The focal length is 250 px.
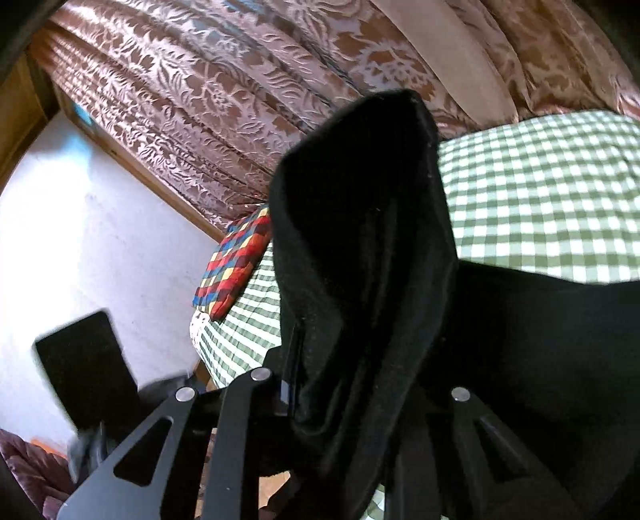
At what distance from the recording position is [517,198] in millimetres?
213

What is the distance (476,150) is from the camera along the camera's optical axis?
297mm

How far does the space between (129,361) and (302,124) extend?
1.871 metres

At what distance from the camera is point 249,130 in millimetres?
505

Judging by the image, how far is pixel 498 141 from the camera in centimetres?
26.8

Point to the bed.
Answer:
[540, 192]

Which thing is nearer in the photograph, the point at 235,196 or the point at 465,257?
the point at 465,257

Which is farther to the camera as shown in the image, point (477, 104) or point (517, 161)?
point (477, 104)

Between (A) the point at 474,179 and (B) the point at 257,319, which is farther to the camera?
(B) the point at 257,319

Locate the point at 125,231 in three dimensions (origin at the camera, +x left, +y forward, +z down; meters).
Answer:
(1.423, 1.384, -0.275)

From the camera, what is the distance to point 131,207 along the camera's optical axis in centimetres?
141.2

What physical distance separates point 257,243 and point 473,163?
55.9 centimetres

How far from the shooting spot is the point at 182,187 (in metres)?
0.874

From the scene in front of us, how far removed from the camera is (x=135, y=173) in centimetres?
141.0

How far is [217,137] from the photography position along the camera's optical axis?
23.55 inches

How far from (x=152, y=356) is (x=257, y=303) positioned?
151.4 centimetres

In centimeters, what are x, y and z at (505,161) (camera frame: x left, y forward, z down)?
(-25.9, 24.5, -14.9)

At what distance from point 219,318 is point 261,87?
577mm
